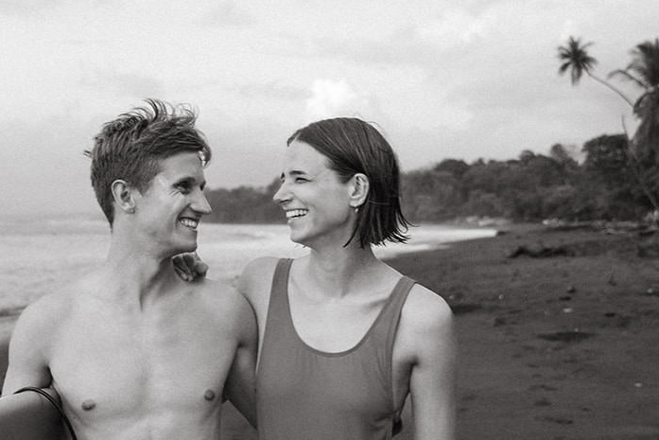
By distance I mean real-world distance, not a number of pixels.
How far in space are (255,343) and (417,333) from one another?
0.51 meters

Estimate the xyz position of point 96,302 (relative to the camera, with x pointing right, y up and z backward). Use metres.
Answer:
(-0.66, -0.23, -2.22)

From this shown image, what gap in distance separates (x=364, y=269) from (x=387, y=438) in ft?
1.47

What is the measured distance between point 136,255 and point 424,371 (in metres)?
0.83

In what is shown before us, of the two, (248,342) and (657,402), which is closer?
(248,342)

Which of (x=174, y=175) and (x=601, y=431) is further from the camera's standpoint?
(x=601, y=431)

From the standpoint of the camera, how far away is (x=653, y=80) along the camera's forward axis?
126 ft

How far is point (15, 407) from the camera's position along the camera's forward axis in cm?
207

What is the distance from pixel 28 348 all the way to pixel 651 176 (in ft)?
131

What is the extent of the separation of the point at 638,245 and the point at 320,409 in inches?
847

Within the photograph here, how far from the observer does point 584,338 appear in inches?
361

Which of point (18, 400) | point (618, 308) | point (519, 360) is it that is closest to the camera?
point (18, 400)

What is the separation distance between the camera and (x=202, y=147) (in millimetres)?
2318

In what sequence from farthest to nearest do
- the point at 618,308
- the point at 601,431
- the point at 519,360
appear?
the point at 618,308
the point at 519,360
the point at 601,431

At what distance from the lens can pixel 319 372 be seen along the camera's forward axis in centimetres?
209

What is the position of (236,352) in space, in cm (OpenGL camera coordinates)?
(-27, -38, -233)

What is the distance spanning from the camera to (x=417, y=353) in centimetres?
210

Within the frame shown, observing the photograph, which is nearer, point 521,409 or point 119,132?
point 119,132

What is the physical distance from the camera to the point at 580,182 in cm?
5652

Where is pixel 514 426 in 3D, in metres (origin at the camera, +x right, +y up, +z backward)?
(1.26, -1.45, -5.95)

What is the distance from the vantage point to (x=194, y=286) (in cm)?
233

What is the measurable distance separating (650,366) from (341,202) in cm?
629

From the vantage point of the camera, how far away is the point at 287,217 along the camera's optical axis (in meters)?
2.20
